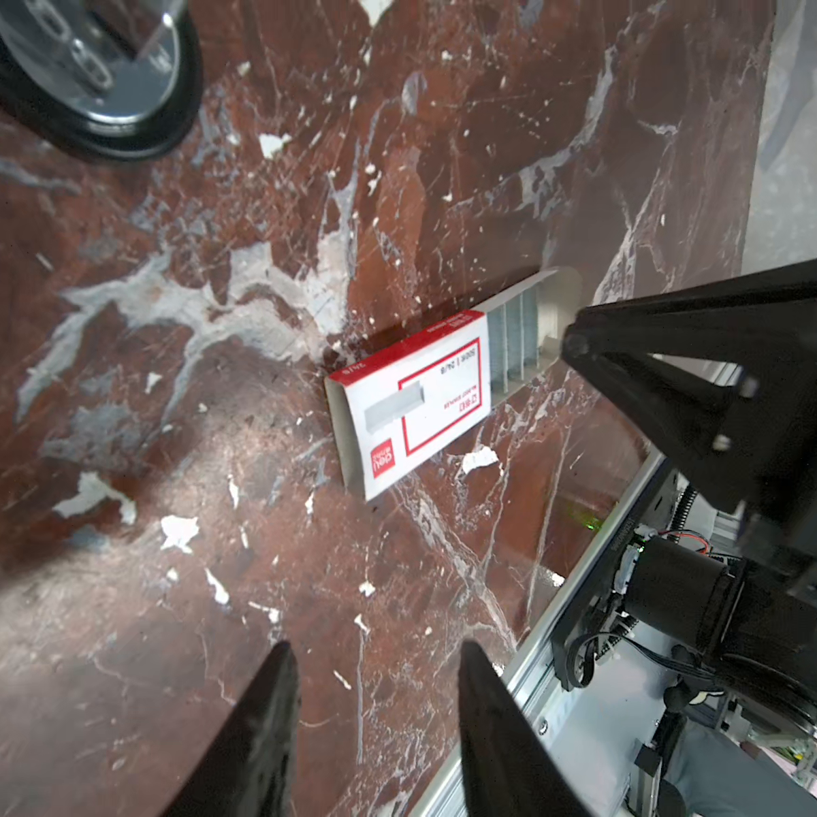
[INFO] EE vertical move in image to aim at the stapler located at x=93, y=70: up
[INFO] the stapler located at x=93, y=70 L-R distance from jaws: left: 4.8 cm
